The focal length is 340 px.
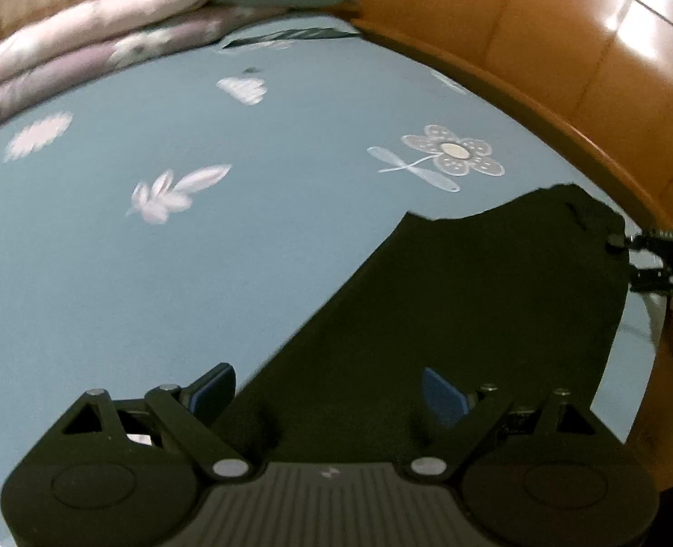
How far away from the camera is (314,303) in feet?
0.91

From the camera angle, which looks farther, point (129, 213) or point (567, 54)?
point (567, 54)

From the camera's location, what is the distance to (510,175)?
1.547 ft

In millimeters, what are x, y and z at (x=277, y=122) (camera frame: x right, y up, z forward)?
(-84, 218, 446)

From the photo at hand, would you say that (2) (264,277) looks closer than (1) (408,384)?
No

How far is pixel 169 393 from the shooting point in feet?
0.31

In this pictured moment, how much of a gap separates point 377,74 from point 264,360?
669 mm

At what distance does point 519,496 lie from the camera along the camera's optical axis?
46 mm

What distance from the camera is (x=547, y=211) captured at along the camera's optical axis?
0.38 m

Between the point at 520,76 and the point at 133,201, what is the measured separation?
78.7 cm

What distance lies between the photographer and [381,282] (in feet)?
0.92

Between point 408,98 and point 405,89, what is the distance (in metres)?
0.05

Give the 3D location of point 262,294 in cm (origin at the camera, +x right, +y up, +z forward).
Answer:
(-6.1, -1.7, 27.5)

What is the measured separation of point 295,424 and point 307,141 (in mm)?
353

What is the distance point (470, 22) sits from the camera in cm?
60.4

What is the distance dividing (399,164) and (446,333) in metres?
0.25

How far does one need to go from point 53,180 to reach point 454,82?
0.86m

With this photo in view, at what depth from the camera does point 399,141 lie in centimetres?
46.7

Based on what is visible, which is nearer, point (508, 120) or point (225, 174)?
point (225, 174)

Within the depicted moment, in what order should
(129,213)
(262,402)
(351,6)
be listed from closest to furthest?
(262,402)
(129,213)
(351,6)

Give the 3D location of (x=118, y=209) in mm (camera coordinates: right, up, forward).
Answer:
(-237, 73, 308)

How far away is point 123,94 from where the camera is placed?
19.17 inches

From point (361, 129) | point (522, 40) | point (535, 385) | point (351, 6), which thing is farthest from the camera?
point (351, 6)
